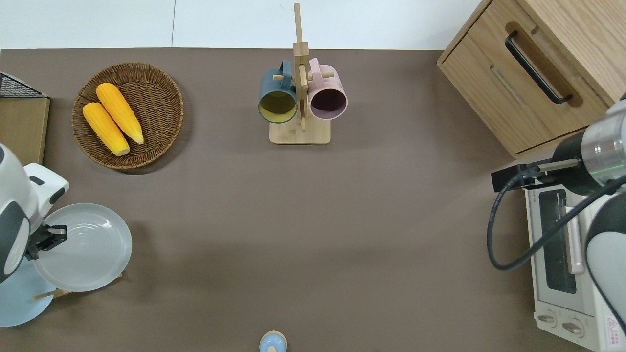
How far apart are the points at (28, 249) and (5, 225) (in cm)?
24.7
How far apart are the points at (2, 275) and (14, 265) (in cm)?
2.7
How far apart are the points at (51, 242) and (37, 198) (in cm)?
16.0
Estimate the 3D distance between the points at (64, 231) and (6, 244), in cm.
24.6
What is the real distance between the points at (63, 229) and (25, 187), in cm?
20.7
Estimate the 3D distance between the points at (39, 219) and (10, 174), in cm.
13.9
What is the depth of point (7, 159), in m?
0.396
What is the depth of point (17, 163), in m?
0.415
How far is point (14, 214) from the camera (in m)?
0.404
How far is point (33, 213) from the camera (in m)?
0.484
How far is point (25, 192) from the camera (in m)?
0.438
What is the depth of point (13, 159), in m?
0.405
